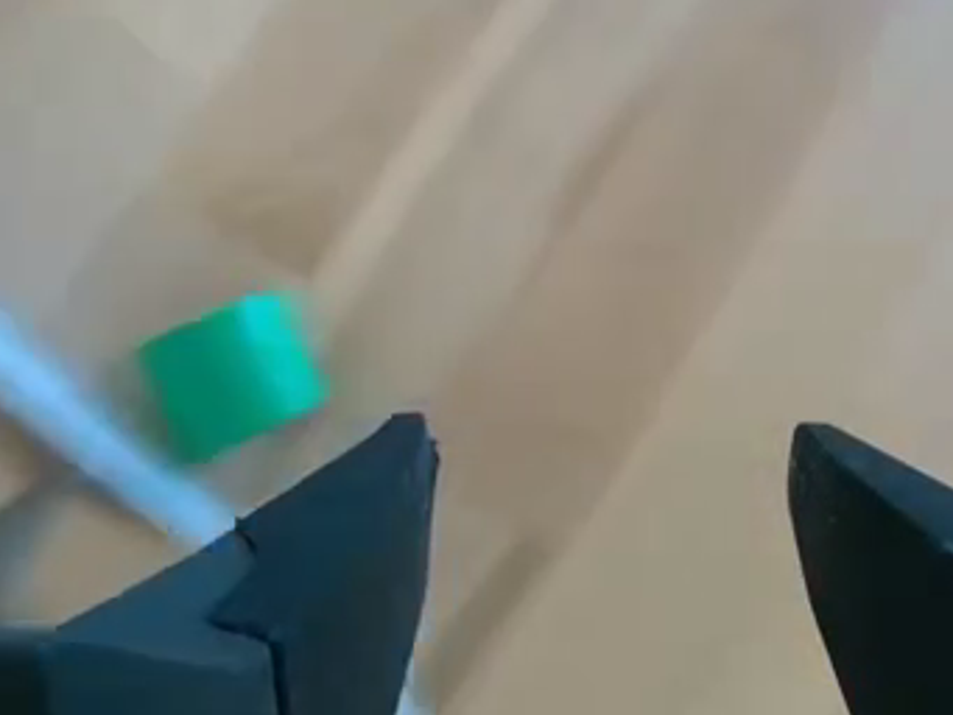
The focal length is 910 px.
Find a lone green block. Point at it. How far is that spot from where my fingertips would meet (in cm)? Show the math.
Where the fingertips would meet: at (618, 464), depth ≈ 11.0 cm
Lone green block: at (233, 375), depth ≈ 21.4 cm
Forward = object depth − fingertip depth = 21.4 − 11.0 = 10.4 cm
Right of the fingertips ≈ -8.1 cm
Down from the fingertips ≈ -0.3 cm
Distance = √(forward² + right² + down²) = √(10.4² + (-8.1)² + (-0.3)²) = 13.2 cm
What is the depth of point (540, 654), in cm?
24.1
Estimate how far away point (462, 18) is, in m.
0.245
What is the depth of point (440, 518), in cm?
23.8
